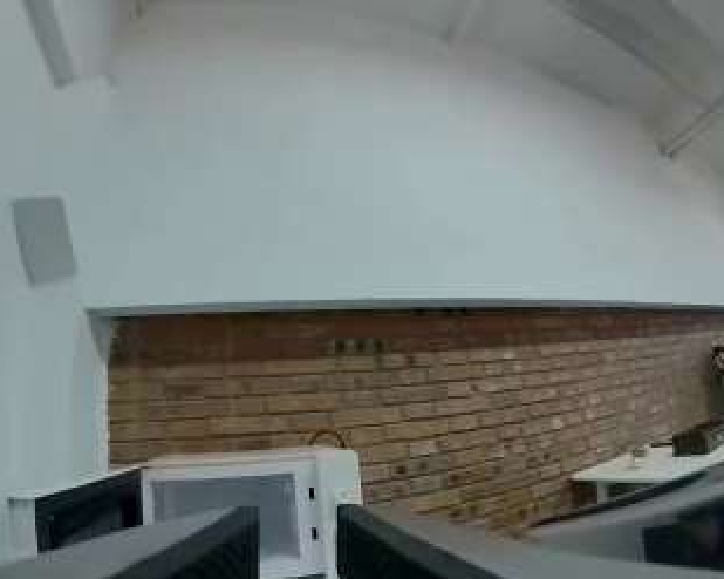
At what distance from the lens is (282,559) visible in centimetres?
54.9

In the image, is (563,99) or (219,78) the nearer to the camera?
(219,78)

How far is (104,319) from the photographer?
0.896m

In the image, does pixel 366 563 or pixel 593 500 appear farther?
pixel 593 500

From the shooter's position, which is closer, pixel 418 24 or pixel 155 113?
pixel 155 113

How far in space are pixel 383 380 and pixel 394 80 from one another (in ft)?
4.395

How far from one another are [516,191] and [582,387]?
0.884 m

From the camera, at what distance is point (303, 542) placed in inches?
22.22

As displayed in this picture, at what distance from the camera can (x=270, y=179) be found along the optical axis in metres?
1.114

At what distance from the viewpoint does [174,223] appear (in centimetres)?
95.2

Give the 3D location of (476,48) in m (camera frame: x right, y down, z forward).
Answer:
(0.768, -1.540, 2.076)

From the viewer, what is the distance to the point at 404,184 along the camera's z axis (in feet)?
4.211

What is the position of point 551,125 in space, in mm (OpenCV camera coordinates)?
(1088, -935, 1886)

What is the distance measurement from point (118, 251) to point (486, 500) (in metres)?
1.424

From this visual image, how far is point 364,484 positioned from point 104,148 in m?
1.395

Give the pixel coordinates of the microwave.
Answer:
[279, 507]

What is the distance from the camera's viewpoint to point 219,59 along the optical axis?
1312 millimetres

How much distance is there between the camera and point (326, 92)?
138.1 centimetres
